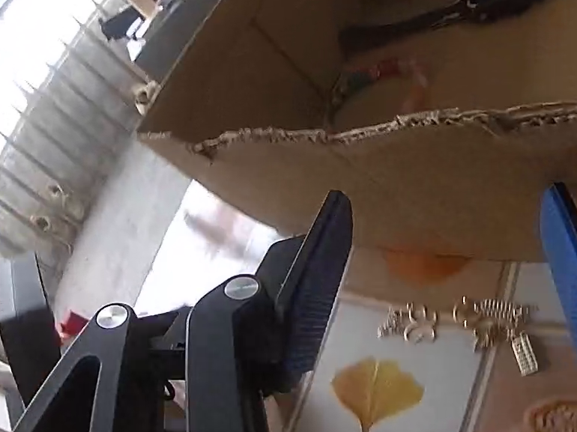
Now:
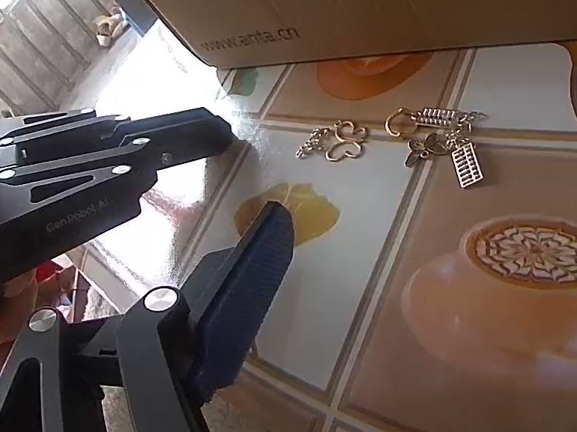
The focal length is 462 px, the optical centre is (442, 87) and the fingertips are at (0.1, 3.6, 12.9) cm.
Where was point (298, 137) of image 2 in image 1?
[376, 315]
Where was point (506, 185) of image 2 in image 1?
[557, 371]
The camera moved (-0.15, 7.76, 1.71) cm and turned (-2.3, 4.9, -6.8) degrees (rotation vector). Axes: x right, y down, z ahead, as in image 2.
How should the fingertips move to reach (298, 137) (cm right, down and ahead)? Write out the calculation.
Match in image 1: (376, 315)
Lens distortion: too large to triangulate
Depth by eye ≈ 19.0 cm
Right of the camera ≈ -6.1 cm
Down from the camera ≈ 2.1 cm
From the fingertips = (right, down, depth) − fingertips = (-6.1, 2.1, 19.0) − (0.1, 3.6, 12.9) = (-6.2, -1.5, 6.1) cm
Between the fingers? no
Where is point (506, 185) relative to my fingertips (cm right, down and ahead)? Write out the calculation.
Match in image 1: (557, 371)
Lens distortion: too large to triangulate
Depth by eye ≈ 14.0 cm
Right of the camera = (x − centre x) × depth ÷ focal length = (506 − 442) × 14.0 ÷ 462 = 1.9 cm
Down from the camera = (y − centre y) × depth ÷ focal length = (185 − 87) × 14.0 ÷ 462 = 3.0 cm
From the fingertips = (right, down, depth) − fingertips = (1.9, 3.0, 14.0) − (0.1, 3.6, 12.9) = (1.8, -0.6, 1.1) cm
Between the fingers? maybe
